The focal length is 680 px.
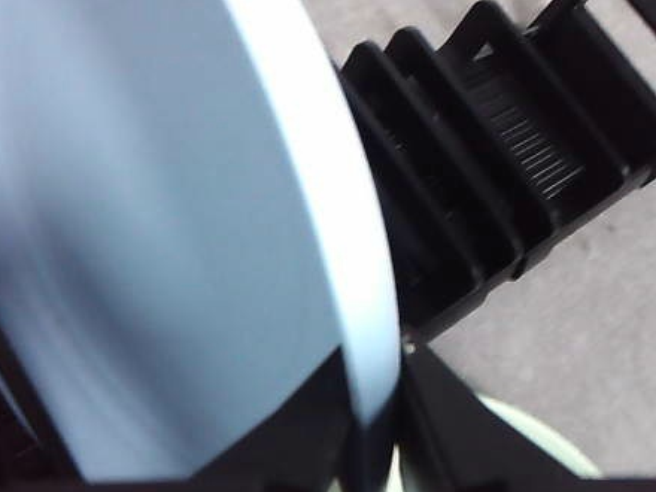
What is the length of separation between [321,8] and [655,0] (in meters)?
0.180

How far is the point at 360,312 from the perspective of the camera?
0.313ft

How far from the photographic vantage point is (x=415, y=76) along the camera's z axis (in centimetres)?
28.0

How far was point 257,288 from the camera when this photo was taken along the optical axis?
0.478 feet

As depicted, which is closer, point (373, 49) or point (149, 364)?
point (149, 364)

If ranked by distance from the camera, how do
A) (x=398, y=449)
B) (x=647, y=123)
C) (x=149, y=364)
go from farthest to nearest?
(x=647, y=123) → (x=149, y=364) → (x=398, y=449)

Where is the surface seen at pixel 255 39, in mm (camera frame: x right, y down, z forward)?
(-9, -25, 83)

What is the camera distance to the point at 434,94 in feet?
0.905

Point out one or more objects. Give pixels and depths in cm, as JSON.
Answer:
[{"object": "rack", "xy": [535, 137], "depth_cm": 30.3}]

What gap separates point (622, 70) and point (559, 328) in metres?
0.154

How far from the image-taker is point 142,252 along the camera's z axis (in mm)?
167

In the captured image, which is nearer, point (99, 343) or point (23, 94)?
point (23, 94)

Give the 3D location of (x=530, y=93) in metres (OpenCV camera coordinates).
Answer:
(0.093, -0.071, 0.304)

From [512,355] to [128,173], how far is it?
0.721ft

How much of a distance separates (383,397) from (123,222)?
9.0 cm

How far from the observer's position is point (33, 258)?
198 millimetres

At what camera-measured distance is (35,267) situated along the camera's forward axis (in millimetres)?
199

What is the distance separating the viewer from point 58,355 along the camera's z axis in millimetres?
203
